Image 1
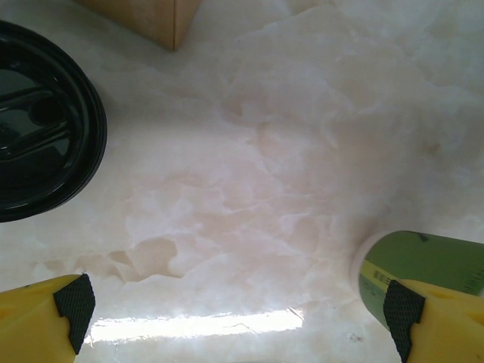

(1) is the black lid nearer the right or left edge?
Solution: Left.
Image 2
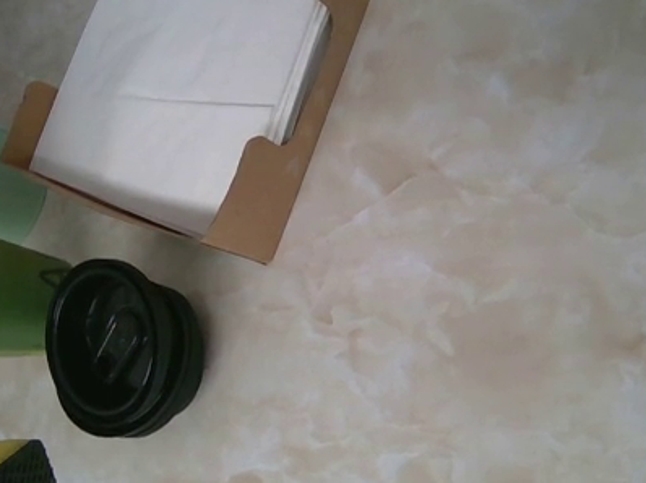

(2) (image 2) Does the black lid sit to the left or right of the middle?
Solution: Left.
